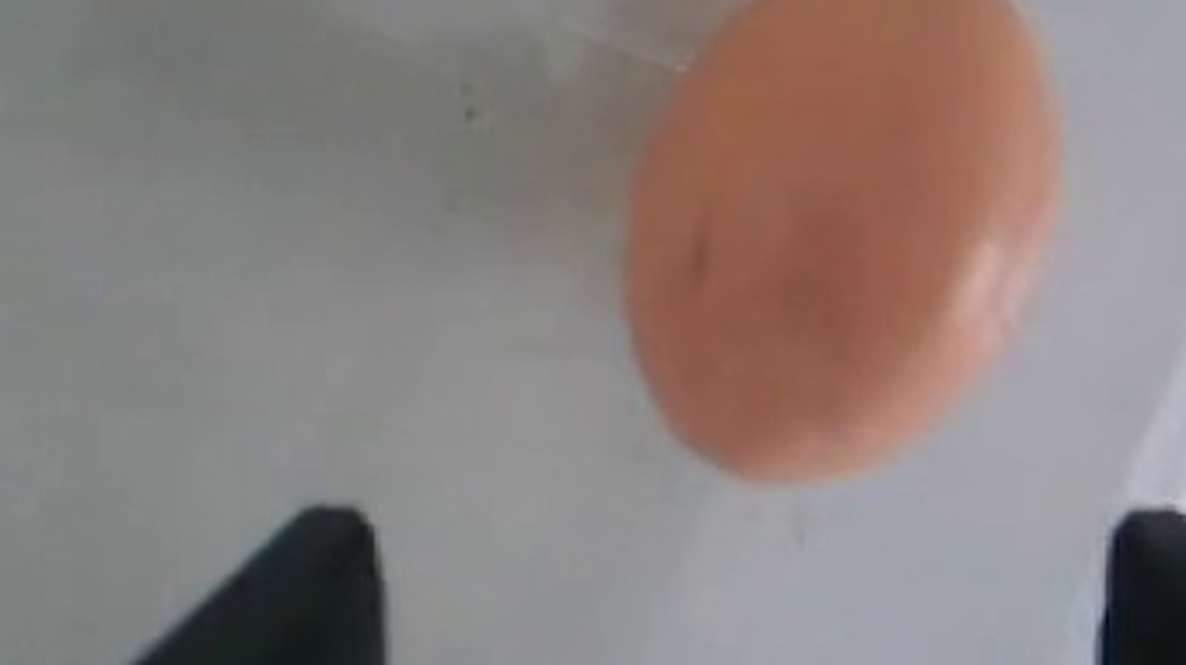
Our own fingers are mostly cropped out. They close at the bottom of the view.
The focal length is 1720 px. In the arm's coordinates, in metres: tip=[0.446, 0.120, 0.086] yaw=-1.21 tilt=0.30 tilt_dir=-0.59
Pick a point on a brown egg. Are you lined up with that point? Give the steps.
Brown egg: pixel (848, 183)
Going straight down, the gripper lands at: (571, 310)
Error right in the picture ≈ 0.019 m
Error up in the picture ≈ 0.023 m
Picture right, in the arm's axes = (cos(yaw), sin(yaw)) = (cos(-1.21), sin(-1.21)) = (0.353, -0.936)
Picture up, in the arm's axes = (-sin(yaw), cos(yaw)) = (0.936, 0.353)
Move = error right × picture right + error up × picture up = 0.019 × (0.353, -0.936) + 0.023 × (0.936, 0.353) = (0.028, -0.010) m
Target = tip + move = (0.446, 0.120) + (0.028, -0.010) = (0.474, 0.110) m
Length of the move = √(0.028² + (-0.010)²) = 0.030 m
Lined up (within 0.02 m)? 0.030 ≥ 0.02, so no
